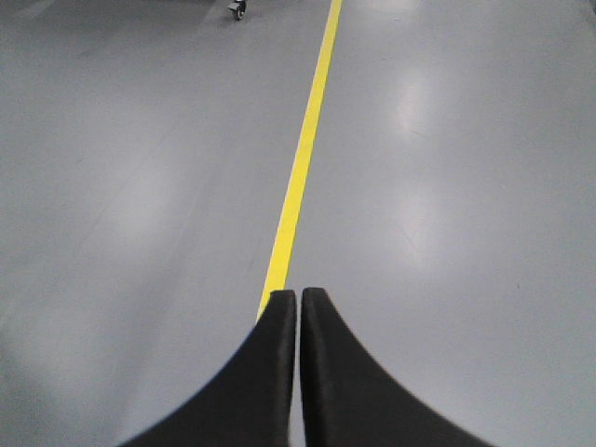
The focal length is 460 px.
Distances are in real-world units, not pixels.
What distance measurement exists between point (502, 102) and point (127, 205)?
1533 mm

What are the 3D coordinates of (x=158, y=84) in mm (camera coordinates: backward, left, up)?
(-1977, 595, 530)

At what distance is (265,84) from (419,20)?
3.310 feet

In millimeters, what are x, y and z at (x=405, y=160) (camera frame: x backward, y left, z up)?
(-1661, -387, 171)

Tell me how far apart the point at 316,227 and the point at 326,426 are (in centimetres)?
135.7

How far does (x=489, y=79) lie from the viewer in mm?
2060

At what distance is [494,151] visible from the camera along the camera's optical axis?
67.34 inches

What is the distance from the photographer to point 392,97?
1942 millimetres

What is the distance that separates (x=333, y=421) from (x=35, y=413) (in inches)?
47.45

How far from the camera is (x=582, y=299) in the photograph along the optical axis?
50.16 inches

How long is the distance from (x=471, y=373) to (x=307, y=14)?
6.583ft

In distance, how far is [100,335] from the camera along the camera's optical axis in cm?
116.8

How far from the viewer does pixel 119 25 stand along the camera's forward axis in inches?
91.79

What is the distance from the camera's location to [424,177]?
5.265ft

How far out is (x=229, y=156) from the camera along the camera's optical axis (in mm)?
1657

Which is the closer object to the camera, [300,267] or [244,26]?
[300,267]

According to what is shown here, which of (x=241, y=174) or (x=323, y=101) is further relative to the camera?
(x=323, y=101)

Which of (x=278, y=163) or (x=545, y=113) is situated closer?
(x=278, y=163)

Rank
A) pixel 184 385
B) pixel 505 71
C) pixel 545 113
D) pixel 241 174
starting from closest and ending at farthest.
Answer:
pixel 184 385, pixel 241 174, pixel 545 113, pixel 505 71

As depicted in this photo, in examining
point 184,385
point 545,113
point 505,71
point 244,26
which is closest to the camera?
point 184,385

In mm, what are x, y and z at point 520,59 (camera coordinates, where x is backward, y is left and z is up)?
(-2193, -1048, 704)

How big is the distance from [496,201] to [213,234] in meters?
0.928

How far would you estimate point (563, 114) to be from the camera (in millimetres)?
1887
